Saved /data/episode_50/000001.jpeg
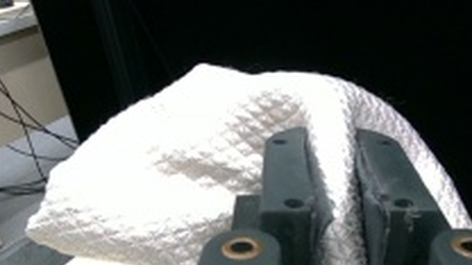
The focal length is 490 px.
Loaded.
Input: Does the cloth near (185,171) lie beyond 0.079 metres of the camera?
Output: yes
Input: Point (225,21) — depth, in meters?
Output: 1.3 metres
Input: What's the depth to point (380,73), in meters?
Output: 1.2 metres
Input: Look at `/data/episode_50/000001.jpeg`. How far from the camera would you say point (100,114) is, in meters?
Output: 1.7 metres
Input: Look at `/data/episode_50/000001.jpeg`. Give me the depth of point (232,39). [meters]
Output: 1.4 metres
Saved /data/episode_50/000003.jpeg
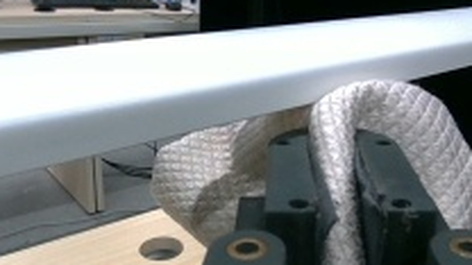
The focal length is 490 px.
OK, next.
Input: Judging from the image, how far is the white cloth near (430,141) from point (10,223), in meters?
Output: 2.0 metres
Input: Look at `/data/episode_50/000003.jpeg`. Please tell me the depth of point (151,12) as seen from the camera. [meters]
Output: 1.9 metres
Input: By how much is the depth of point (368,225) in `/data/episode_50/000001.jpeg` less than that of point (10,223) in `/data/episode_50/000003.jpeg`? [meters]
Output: 1.8 metres
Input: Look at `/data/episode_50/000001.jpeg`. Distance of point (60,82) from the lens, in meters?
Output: 1.6 metres
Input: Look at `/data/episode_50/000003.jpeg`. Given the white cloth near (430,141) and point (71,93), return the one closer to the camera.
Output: point (71,93)
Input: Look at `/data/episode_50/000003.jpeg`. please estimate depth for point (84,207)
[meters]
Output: 2.0 metres
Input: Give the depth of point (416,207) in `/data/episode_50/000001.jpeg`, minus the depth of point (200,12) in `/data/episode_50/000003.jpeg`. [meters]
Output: -1.5 metres
